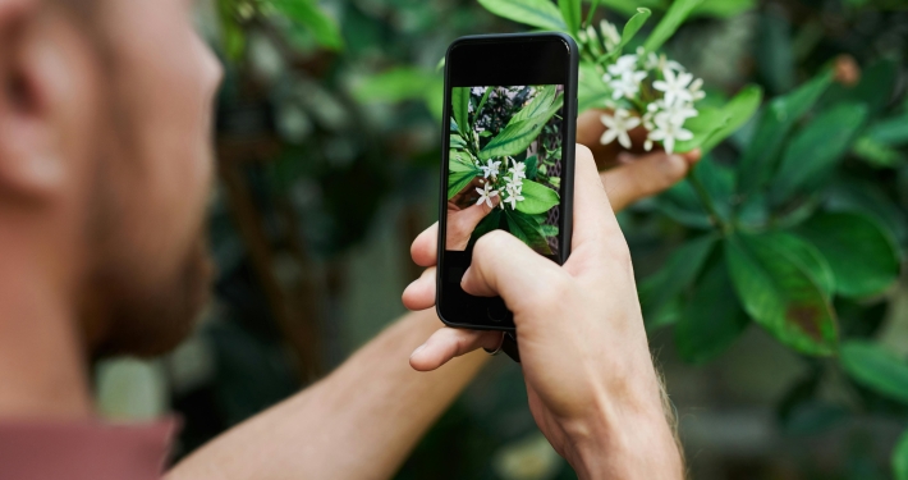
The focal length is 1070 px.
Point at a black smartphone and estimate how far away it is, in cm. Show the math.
Location: (505, 159)
Edges: (477, 328), (528, 33)
Span in pixels = sqrt((528 - 477)**2 + (328 - 33)**2) = 299 px
Real span ~ 13.8 cm
Distance = focal length * real span / span in pixels = 1070 * 13.8 / 299 = 49.4 cm
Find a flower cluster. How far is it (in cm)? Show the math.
Location: (645, 94)
Edges: (588, 27), (684, 140)
Span in pixels = sqrt((684 - 588)**2 + (140 - 27)**2) = 148 px
Real span ~ 7.9 cm
Distance = focal length * real span / span in pixels = 1070 * 7.9 / 148 = 57.1 cm
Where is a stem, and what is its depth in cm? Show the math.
Location: (706, 201)
Edges: (689, 172), (725, 232)
Span in pixels = sqrt((725 - 689)**2 + (232 - 172)**2) = 70 px
Real span ~ 4.2 cm
Distance = focal length * real span / span in pixels = 1070 * 4.2 / 70 = 64.2 cm
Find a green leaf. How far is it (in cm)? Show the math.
Location: (776, 132)
Edges: (738, 192), (828, 69)
Span in pixels = sqrt((828 - 738)**2 + (192 - 69)**2) = 152 px
Real span ~ 9.5 cm
Distance = focal length * real span / span in pixels = 1070 * 9.5 / 152 = 66.9 cm
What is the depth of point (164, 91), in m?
0.47
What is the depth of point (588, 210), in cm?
49.5
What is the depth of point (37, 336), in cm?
45.2
